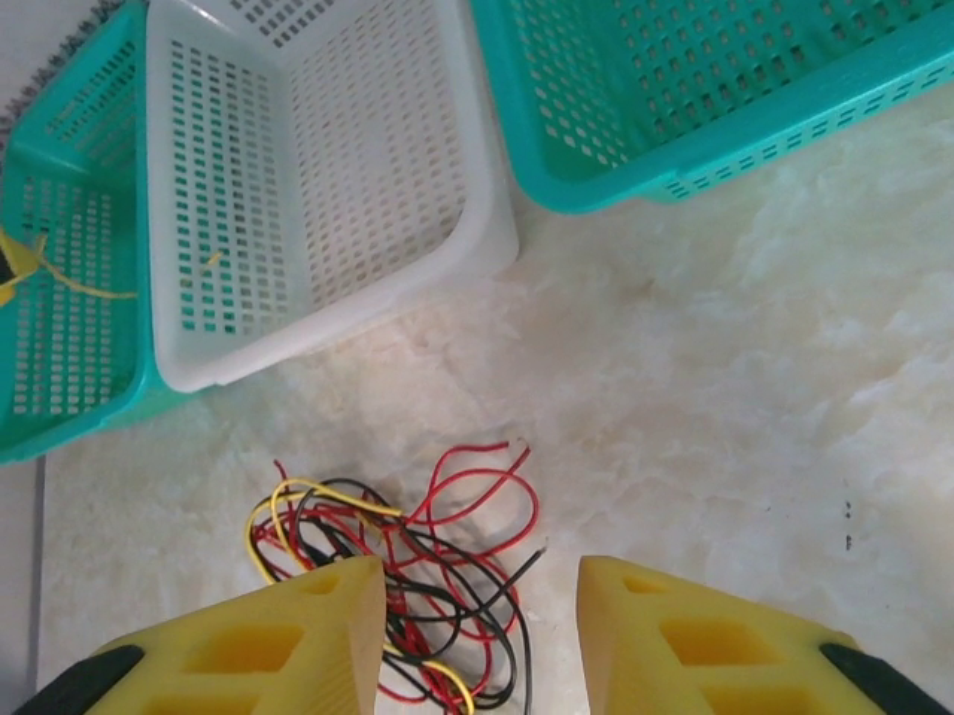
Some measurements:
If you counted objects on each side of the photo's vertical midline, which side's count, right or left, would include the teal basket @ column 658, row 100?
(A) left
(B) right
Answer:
B
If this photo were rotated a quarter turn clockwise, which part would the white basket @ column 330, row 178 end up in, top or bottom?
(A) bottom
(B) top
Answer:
B
